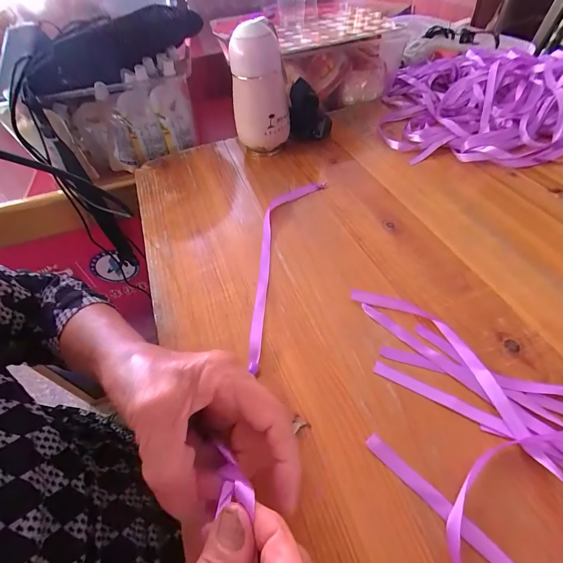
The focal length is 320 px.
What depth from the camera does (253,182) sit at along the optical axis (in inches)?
17.61

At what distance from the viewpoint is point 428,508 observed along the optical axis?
0.196 meters

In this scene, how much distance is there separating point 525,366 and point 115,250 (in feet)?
2.093

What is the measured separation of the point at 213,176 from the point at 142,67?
0.641ft

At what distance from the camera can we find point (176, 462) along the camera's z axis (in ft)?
0.506

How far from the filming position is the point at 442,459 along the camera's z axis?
0.690 feet

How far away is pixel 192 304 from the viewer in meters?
0.321

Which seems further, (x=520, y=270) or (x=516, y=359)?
(x=520, y=270)

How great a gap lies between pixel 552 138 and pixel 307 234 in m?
0.381

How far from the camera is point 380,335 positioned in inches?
10.81

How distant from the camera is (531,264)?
0.314 metres

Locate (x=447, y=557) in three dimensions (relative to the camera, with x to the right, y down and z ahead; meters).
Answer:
(0.094, 0.157, 0.182)

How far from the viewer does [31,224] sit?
2.001 feet

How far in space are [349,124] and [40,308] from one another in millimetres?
492

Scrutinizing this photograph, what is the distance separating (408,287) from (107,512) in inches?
12.63

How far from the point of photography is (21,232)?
612 mm

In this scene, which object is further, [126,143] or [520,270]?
[126,143]

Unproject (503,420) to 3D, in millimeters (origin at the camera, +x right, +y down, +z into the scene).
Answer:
(154, 97, 223)

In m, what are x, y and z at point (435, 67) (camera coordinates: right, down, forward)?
(0.275, -0.382, 0.574)

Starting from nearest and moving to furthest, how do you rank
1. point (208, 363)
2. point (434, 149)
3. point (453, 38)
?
1. point (208, 363)
2. point (434, 149)
3. point (453, 38)

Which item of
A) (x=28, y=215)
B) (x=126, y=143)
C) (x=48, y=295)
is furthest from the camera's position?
(x=28, y=215)

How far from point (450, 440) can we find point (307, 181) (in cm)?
32.8

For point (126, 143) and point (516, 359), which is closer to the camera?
point (516, 359)
